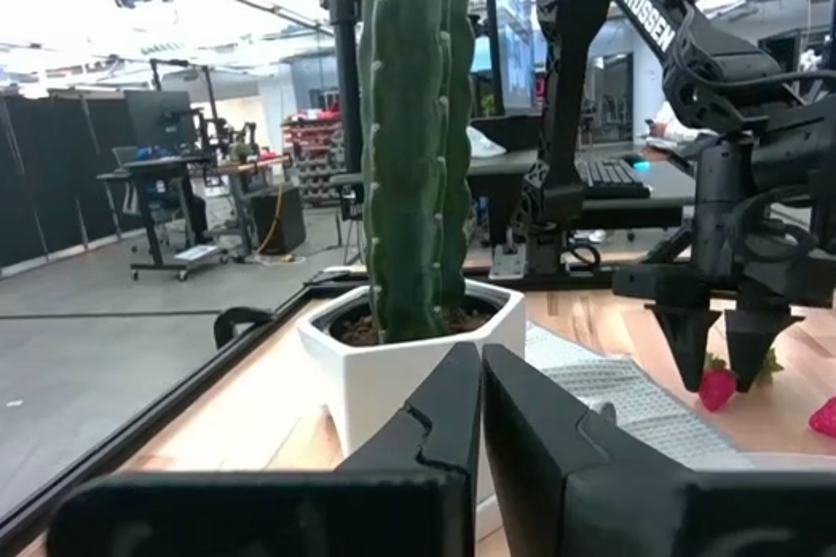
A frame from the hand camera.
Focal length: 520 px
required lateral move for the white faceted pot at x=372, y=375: Left.
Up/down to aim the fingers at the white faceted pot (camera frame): Down.
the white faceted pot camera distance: 29.3 cm.
